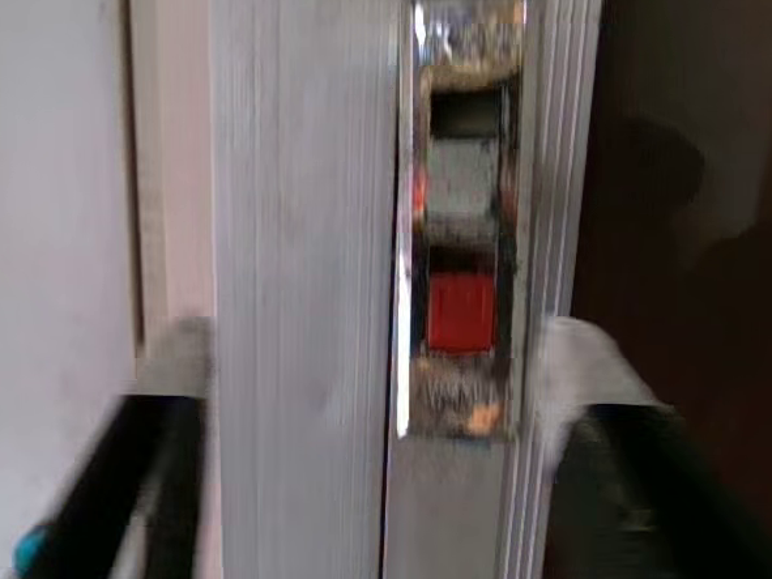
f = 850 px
From the viewpoint of this photo, the red latch at pixel (461, 309) is 5.4 in away.
For the red latch at pixel (461, 309), the width is 0.4 in.
